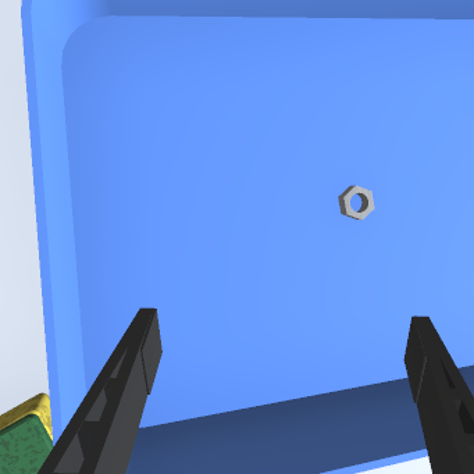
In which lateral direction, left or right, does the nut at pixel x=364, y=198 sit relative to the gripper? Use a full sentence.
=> Compared with the jaws, the nut at pixel x=364, y=198 is off to the right.
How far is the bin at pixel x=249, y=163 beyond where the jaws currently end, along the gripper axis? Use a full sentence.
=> Measured along the approach axis, the fingertips are short of the bin at pixel x=249, y=163 by 12.5 centimetres.
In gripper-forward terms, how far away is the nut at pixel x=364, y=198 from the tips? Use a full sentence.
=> The forward distance from the fingertips along the tool axis to the nut at pixel x=364, y=198 is 12.7 centimetres.
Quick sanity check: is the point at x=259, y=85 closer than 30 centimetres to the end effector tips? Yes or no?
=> Yes.
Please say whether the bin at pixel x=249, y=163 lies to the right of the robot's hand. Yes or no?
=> No.
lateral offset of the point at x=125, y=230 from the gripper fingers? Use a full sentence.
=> The left-right offset of the point at x=125, y=230 with respect to the end effector is 7.7 centimetres left.
